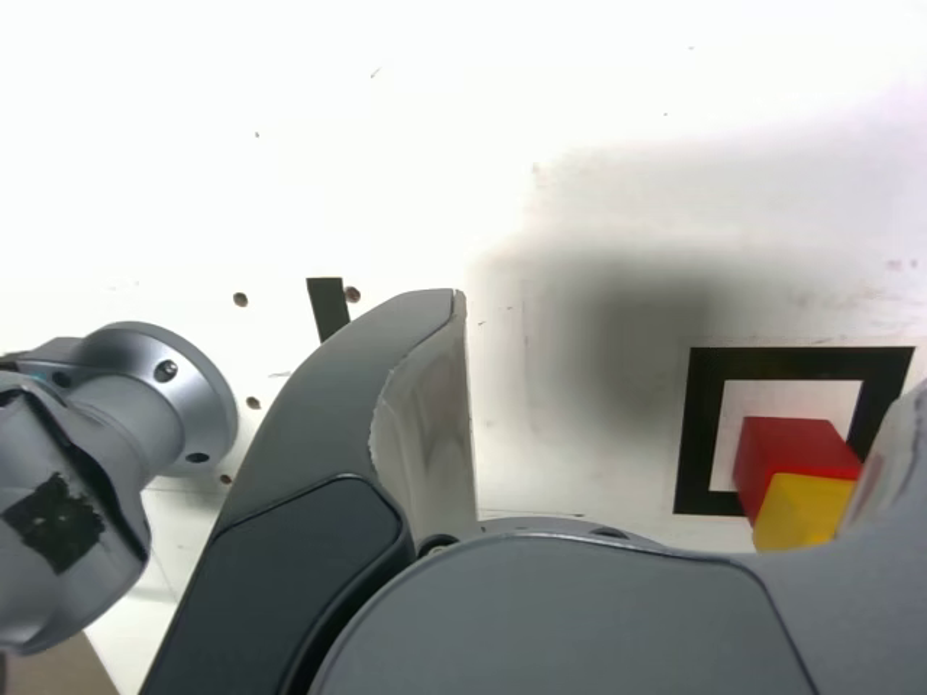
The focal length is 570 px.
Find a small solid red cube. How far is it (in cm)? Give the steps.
Location: (777, 445)
Edge pixels: (734, 477), (836, 432)
Apparent size = sqrt((836 - 734)^2 + (477 - 432)^2) = 111 px
True size: about 5.2 cm
Depth = focal length * true size / apparent size = 570 * 5.2 / 111 = 26.7 cm
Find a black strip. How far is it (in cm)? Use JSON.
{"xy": [326, 290], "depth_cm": 29.3}
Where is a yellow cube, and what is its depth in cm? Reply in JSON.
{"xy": [803, 507], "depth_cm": 23.3}
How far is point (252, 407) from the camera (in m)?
0.338
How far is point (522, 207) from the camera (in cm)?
25.7
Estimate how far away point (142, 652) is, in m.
0.485
